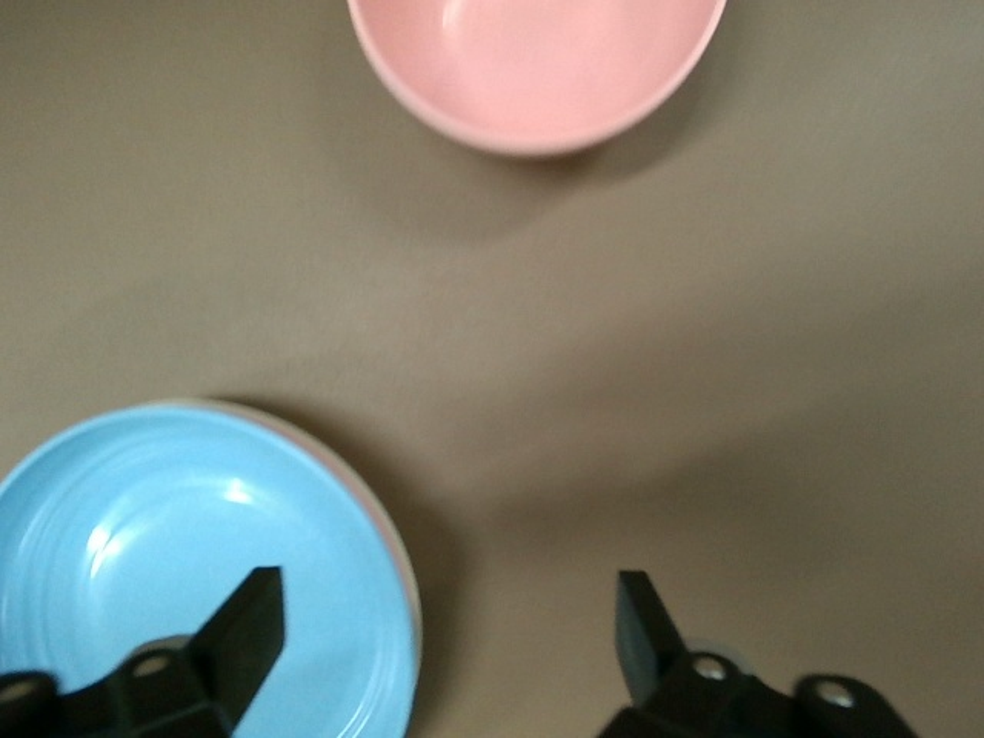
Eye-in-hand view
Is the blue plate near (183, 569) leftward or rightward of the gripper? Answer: left
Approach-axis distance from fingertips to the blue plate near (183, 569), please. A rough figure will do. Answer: ~4 inches
